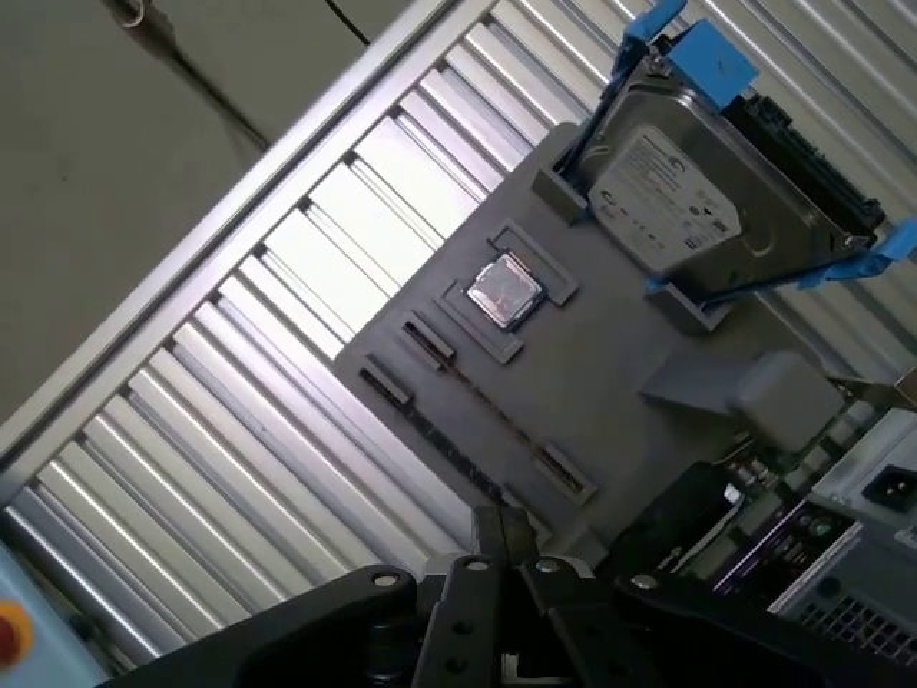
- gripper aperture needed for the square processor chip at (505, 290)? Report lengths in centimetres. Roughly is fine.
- 4 cm
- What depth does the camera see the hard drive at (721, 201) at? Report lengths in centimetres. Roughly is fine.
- 22 cm
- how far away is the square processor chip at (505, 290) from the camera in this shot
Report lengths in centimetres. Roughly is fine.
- 32 cm
